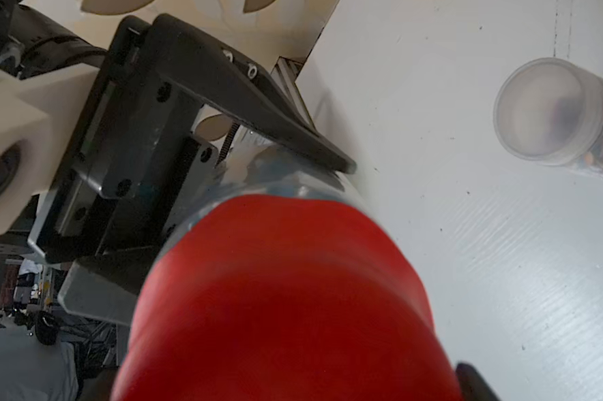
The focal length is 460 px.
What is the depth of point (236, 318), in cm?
7.5
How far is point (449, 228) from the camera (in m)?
0.433
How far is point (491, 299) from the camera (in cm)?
38.5
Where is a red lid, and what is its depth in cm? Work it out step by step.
Pixel: (284, 374)
Opposite edges: (118, 372), (453, 372)
Size in the image = 453 - 118 = 335 px
Physical size ≈ 5.7 cm
Distance = focal length × physical size / size in the image = 460 × 5.7 / 335 = 7.8 cm
